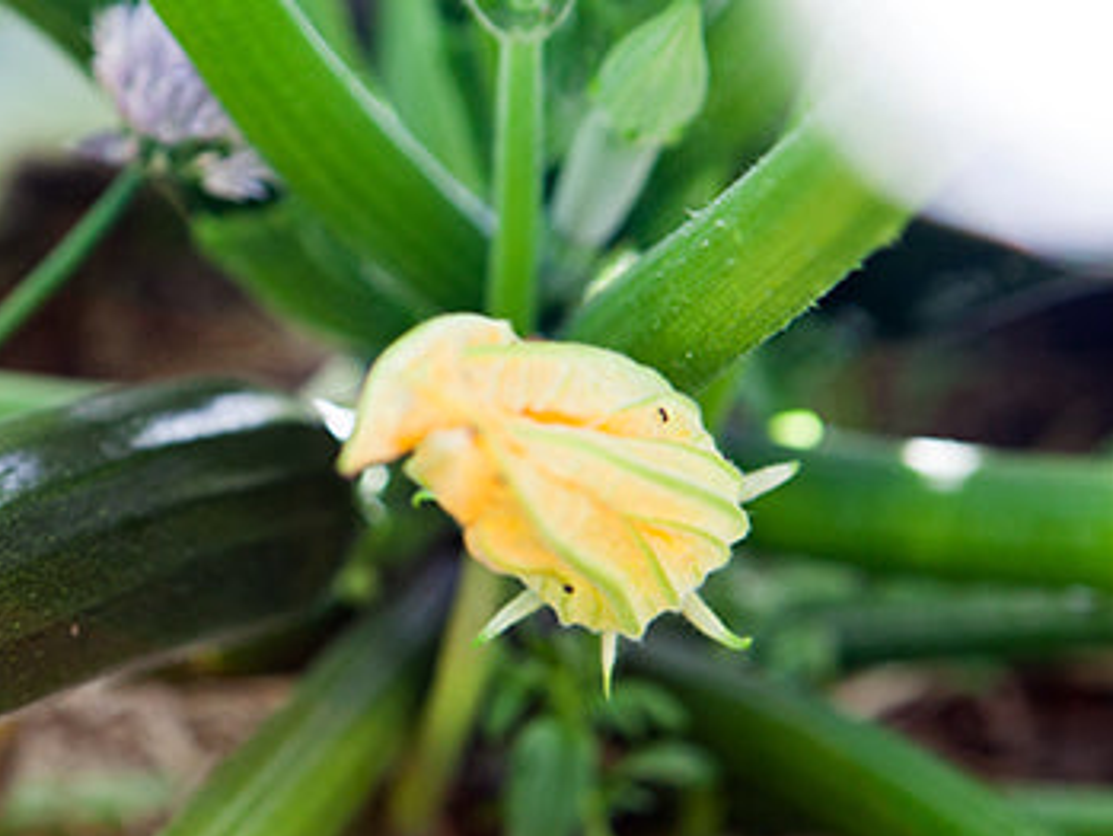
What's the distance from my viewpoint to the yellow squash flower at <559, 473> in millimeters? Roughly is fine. 438 mm
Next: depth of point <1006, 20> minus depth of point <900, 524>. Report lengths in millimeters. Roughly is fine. -179 mm
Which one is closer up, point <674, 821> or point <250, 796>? point <250, 796>
